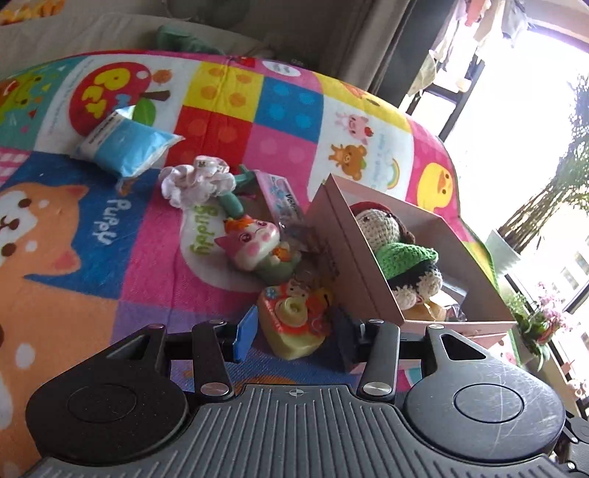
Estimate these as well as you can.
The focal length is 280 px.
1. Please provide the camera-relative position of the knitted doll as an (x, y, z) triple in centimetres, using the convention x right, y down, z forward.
(9.2, 2.5, 20.2)
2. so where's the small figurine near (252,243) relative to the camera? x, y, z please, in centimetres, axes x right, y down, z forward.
(-3.2, 0.0, 21.1)
